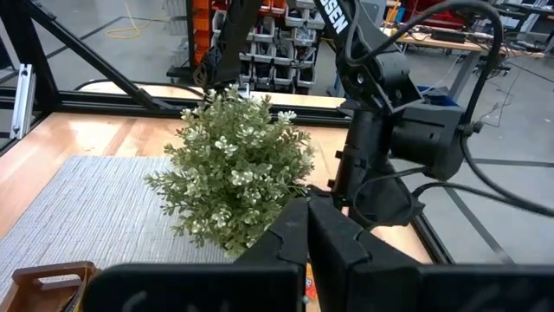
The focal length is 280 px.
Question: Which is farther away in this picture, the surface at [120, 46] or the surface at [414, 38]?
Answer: the surface at [120, 46]

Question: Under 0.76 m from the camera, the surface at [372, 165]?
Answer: yes

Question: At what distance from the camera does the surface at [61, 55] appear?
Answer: 2.74 m

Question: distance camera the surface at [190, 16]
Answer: 2.34 m

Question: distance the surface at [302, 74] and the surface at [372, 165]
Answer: 2.12 m

